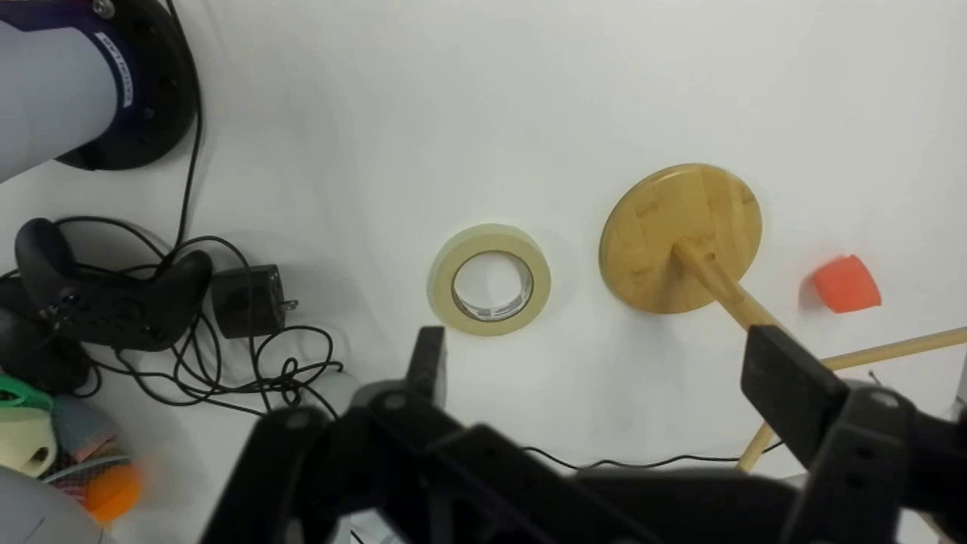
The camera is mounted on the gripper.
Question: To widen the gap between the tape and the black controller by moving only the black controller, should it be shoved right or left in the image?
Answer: left

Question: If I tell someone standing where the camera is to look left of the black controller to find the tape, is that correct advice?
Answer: no

